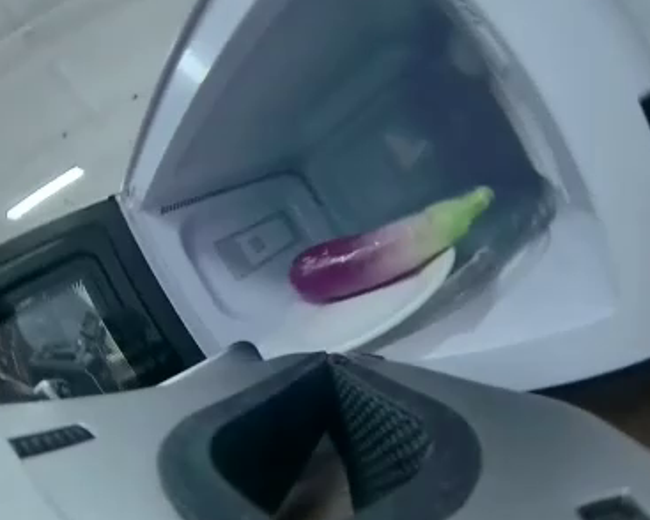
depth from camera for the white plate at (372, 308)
around 0.162 meters

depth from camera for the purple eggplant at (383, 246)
around 0.164 meters

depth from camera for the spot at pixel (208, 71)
around 0.108 meters

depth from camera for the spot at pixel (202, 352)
around 0.237 meters

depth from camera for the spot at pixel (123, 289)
around 0.209 meters

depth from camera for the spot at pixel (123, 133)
around 2.995 meters

